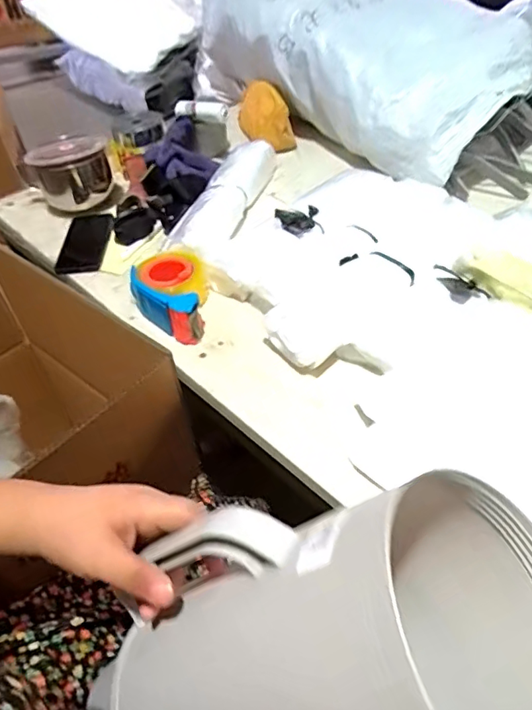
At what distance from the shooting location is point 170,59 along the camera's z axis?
2237 mm

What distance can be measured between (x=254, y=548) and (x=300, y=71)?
0.97 meters

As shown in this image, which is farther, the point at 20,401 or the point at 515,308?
the point at 20,401

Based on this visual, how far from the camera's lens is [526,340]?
645 millimetres

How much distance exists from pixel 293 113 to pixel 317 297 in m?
0.61

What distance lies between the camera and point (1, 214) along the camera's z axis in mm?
1016

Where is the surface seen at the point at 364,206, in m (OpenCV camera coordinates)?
(0.159, -0.239, 0.843)

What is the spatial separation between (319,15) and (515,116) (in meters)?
0.41

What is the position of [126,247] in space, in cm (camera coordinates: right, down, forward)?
(-24.0, -18.5, 89.9)

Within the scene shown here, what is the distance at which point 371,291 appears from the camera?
71.1 centimetres

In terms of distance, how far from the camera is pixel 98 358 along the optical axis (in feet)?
3.28

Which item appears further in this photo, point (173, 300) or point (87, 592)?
point (173, 300)

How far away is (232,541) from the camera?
0.29 meters

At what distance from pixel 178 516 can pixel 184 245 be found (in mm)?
527

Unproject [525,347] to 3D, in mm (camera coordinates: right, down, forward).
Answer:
(319, -9, 640)

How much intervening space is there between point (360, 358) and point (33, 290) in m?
0.59

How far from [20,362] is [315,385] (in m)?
0.63

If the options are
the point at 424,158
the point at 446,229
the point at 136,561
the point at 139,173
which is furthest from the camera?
the point at 139,173

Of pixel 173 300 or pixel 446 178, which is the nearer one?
pixel 173 300

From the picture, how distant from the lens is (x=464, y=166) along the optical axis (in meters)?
0.94

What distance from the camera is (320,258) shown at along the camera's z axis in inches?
29.89

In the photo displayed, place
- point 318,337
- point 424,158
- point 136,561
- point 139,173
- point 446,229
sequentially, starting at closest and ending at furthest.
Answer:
1. point 136,561
2. point 318,337
3. point 446,229
4. point 424,158
5. point 139,173

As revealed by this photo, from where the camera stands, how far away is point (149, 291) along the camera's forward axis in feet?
2.32
